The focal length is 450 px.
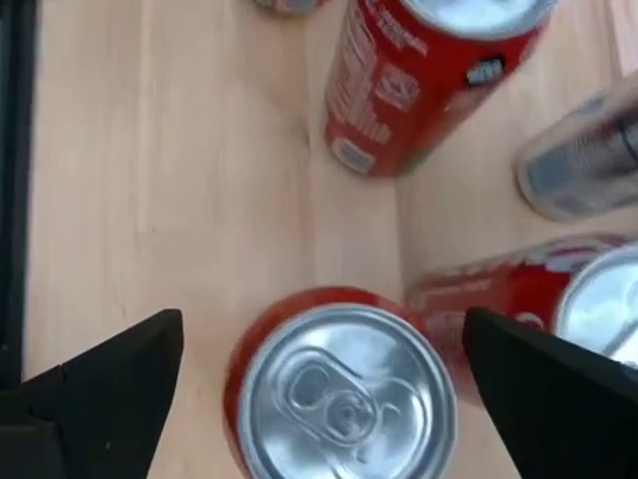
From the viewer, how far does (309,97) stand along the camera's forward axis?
253mm

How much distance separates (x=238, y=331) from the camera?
0.23 metres

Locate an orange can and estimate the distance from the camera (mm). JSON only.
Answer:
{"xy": [339, 391], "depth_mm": 111}

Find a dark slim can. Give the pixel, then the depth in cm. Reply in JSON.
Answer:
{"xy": [633, 132], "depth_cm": 18.2}

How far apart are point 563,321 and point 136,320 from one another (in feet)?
0.62

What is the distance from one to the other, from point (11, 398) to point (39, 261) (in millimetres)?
192

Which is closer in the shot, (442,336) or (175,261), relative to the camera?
(442,336)

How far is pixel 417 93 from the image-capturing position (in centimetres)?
15.6

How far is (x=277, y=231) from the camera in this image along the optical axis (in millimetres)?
239

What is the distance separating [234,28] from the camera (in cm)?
25.5

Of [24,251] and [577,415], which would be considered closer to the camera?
[577,415]

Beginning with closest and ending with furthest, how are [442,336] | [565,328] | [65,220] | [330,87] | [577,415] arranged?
[577,415] < [565,328] < [442,336] < [330,87] < [65,220]

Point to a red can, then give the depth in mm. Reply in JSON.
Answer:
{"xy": [619, 314], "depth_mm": 122}

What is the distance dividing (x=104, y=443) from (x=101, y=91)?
0.22m

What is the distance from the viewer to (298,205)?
0.24 meters

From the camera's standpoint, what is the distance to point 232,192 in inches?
9.44

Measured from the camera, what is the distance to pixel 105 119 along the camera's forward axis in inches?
9.39

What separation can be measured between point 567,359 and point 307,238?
0.17 meters

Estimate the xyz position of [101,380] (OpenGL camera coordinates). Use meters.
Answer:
(-0.033, -0.022, -0.067)

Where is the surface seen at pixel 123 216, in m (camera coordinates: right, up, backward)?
(-0.103, 0.012, -0.231)
